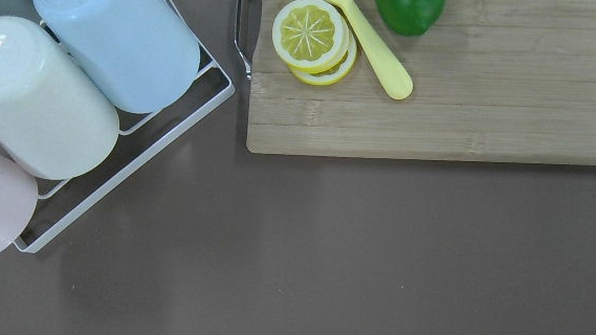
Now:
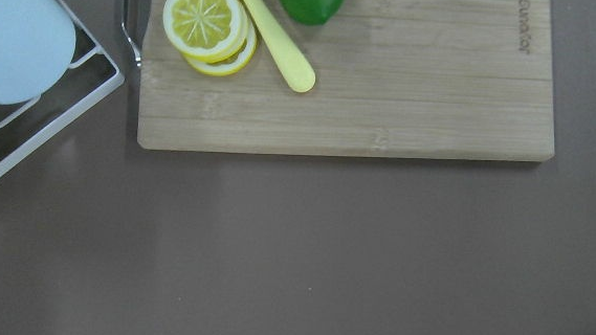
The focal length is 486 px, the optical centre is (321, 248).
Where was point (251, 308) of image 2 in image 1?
[344, 304]
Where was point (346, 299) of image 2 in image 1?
[436, 300]
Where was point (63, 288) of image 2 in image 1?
[177, 277]
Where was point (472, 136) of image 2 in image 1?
[572, 141]
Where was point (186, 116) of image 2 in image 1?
[291, 123]
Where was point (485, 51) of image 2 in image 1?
[587, 56]
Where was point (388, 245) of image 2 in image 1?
[480, 248]
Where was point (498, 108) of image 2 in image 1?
out of view
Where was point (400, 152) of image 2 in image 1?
[496, 156]
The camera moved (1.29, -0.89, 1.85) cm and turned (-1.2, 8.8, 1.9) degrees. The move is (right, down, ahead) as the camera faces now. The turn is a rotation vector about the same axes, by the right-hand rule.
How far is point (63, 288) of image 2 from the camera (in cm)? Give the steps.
In image 1: (177, 277)
Lens distortion: small
With the camera's turn undone = (177, 277) rotated by (1.2, -8.8, -1.9) degrees = (92, 275)
Disparity in x = 92 - 63 = 29 px
Pixels from centre = 92 - 321 = -229 px
Depth = (focal length * move right - pixels from centre * move ahead) / disparity = (486 * 1.29 - (-229) * 1.85) / 29 = (626.94 - (-423.65)) / 29 = 1050.59 / 29 = 36.2 cm
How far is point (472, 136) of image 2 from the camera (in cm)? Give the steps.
In image 1: (572, 141)
Lens distortion: small
With the camera's turn undone = (572, 141) rotated by (1.2, -8.8, -1.9) degrees = (481, 131)
Disparity in x = 481 - 472 = 9 px, too small to triangulate
Depth by eye: about 38.6 cm
